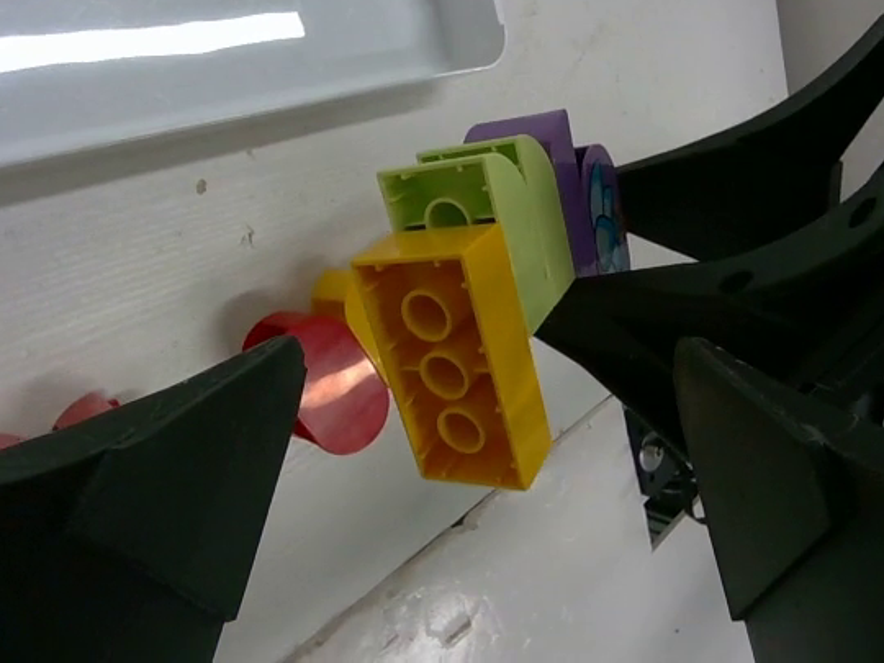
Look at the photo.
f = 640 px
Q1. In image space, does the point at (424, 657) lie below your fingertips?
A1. yes

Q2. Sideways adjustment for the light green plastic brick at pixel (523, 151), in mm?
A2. 7 to the right

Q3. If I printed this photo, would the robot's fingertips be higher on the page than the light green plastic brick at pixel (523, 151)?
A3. no

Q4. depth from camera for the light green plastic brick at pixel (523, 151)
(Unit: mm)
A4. 166

